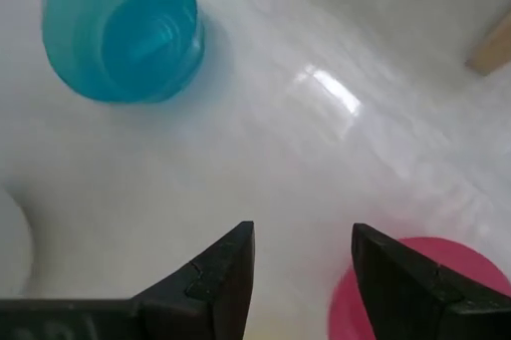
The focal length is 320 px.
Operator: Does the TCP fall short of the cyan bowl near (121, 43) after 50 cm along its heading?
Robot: no
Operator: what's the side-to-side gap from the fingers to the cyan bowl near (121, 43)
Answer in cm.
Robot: 13.7 to the left
